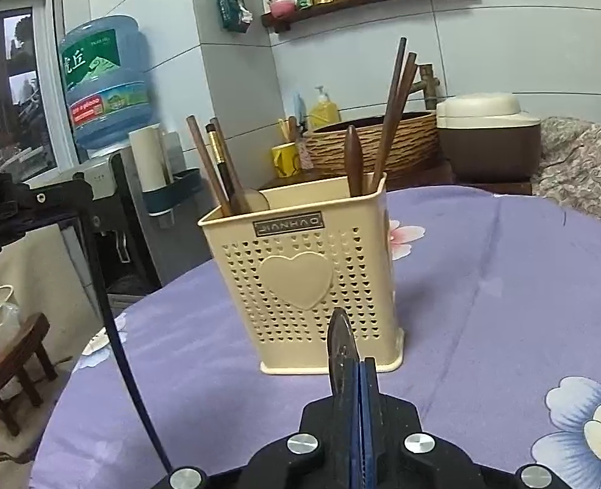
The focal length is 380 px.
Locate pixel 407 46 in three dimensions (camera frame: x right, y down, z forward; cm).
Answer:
(32.4, -66.0, 107.9)

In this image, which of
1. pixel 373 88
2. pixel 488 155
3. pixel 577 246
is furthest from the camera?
pixel 373 88

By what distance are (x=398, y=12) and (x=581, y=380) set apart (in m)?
1.204

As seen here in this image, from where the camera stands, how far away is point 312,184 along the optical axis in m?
0.321

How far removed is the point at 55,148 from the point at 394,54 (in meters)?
1.185

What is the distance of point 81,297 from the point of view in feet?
3.615

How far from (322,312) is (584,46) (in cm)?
121.3

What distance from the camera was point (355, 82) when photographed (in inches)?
47.40

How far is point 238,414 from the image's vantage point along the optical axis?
0.979ft

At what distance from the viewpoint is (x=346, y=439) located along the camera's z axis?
3.21 inches

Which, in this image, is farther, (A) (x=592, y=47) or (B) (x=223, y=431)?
(A) (x=592, y=47)

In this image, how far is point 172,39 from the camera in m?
0.972

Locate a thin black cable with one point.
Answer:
(125, 369)

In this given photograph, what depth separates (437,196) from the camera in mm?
644

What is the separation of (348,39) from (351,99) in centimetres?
21.8

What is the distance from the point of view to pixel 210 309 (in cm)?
48.7

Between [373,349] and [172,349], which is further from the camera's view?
[172,349]

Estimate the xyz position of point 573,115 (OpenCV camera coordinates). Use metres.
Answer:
(0.852, -0.441, 0.923)
